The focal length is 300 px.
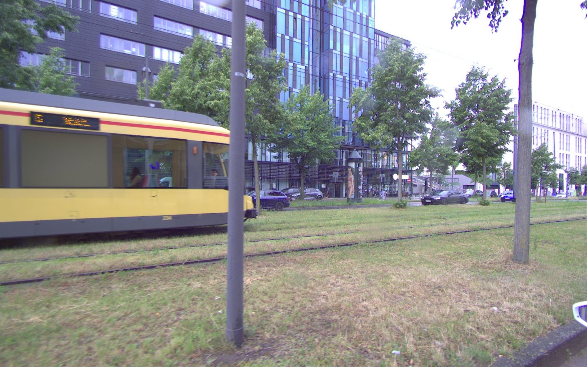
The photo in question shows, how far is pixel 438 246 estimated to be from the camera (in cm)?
670

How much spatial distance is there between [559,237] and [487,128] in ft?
55.8

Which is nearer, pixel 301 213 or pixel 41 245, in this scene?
pixel 41 245

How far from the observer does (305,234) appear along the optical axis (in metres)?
8.23

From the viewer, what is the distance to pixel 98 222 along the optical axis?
6894mm

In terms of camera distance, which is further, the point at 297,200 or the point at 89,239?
the point at 297,200

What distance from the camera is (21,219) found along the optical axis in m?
6.28

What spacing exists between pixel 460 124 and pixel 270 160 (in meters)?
25.3

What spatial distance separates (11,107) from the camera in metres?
6.21

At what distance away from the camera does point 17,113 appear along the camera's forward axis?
6.26 meters

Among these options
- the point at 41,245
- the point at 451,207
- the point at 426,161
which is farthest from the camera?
the point at 426,161

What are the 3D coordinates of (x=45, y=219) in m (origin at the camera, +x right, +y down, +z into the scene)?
(-5.36, 0.69, 6.45)

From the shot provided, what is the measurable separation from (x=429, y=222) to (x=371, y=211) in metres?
5.14

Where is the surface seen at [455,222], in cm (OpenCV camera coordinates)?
(580, 129, 1094)

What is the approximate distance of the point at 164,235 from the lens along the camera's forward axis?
7855mm

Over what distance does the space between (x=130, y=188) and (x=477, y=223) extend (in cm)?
1115

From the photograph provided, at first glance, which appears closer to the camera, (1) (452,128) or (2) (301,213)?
(2) (301,213)

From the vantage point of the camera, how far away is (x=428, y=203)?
22.2 m

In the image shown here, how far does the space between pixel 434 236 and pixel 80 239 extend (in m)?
8.98

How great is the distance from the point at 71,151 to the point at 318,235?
612 cm

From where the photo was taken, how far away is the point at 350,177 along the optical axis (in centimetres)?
2996

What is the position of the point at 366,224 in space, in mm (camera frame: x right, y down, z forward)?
(2439, 1286, 10356)

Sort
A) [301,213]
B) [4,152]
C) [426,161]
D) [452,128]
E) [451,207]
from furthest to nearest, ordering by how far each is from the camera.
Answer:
[426,161] > [452,128] > [451,207] > [301,213] > [4,152]
